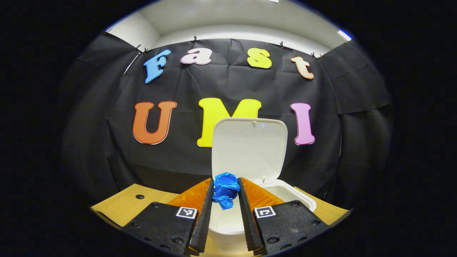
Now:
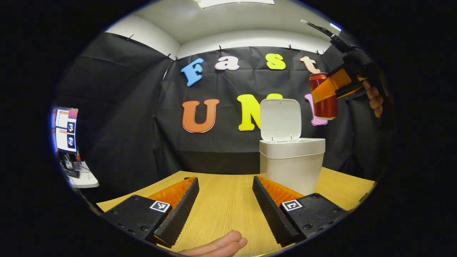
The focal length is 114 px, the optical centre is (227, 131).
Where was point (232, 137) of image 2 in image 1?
[188, 154]
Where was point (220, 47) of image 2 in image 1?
[195, 37]
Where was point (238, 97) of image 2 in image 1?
[200, 102]
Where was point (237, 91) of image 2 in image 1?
[201, 93]
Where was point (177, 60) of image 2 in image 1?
[145, 52]
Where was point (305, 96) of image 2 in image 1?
[291, 106]
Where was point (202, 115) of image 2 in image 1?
[154, 122]
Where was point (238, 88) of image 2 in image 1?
[202, 89]
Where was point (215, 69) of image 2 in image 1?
[181, 63]
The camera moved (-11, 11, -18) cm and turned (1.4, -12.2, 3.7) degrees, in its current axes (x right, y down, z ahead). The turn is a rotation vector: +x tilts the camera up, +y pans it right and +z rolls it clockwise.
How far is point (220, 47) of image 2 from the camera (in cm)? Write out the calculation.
Match in image 1: (195, 37)
Lens distortion: too large to triangulate
Depth by eye ≈ 87.7 cm
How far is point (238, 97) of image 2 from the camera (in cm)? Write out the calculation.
Match in image 1: (200, 102)
Lens distortion: too large to triangulate
Depth by eye ≈ 79.3 cm
